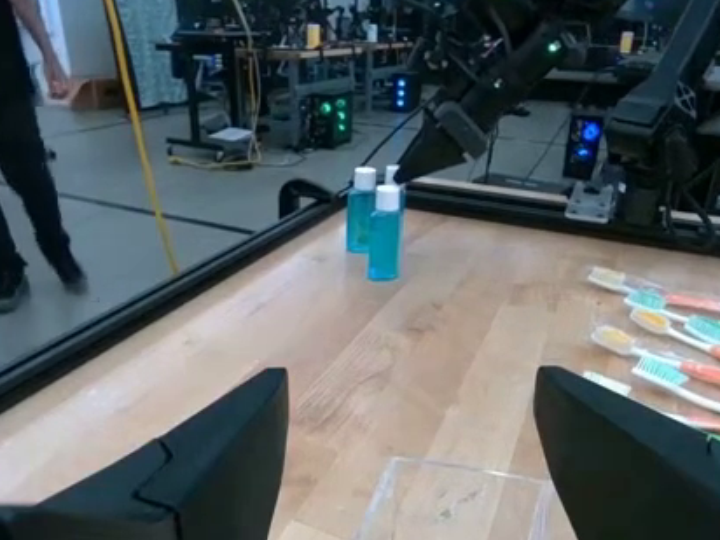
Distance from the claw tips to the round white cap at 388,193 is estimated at 42.5 cm.
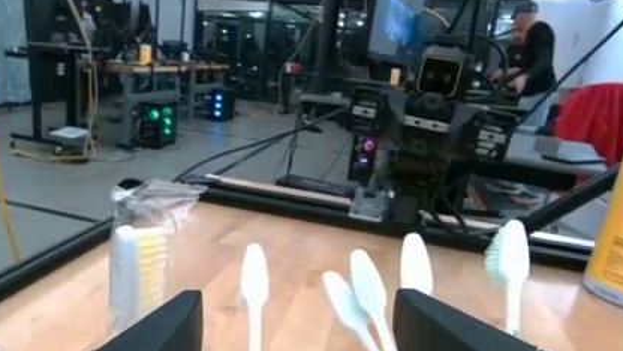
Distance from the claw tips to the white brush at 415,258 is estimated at 13.5 cm.
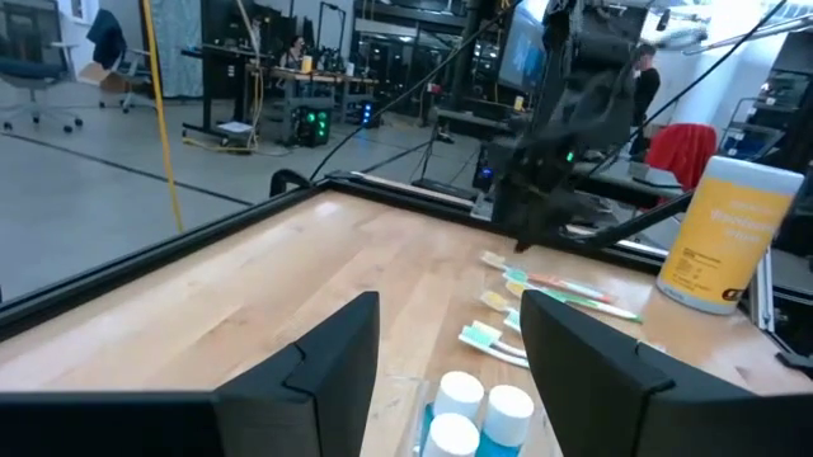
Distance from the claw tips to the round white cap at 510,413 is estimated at 12.2 cm.
